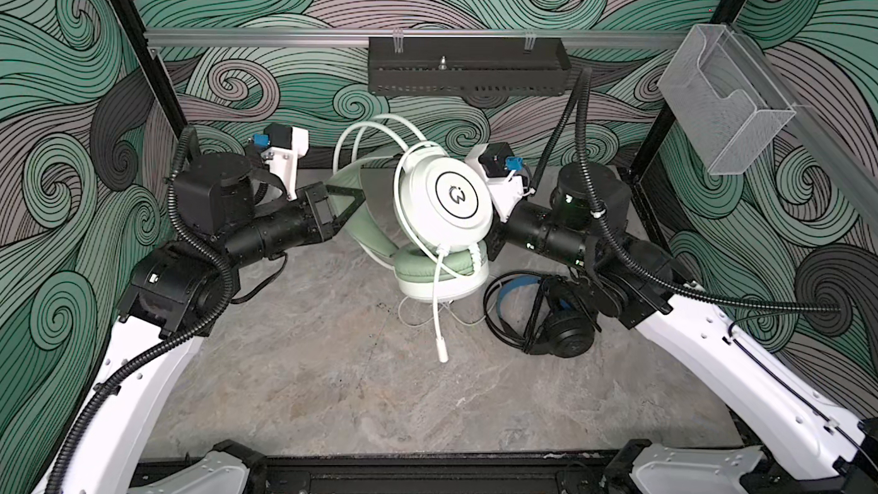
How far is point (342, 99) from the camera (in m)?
1.134
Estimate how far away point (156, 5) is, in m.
0.945
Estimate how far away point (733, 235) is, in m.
0.943
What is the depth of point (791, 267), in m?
0.806
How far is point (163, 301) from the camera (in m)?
0.408
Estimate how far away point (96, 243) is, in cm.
85.9
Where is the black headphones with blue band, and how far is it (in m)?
(552, 330), 0.867 m
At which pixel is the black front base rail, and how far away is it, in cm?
(537, 487), 76.7 cm
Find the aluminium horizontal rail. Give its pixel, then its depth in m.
(156, 40), 0.972 m
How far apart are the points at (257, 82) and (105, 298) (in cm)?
56.3
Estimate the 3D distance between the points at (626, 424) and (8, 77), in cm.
114.9
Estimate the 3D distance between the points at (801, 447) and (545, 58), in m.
0.785
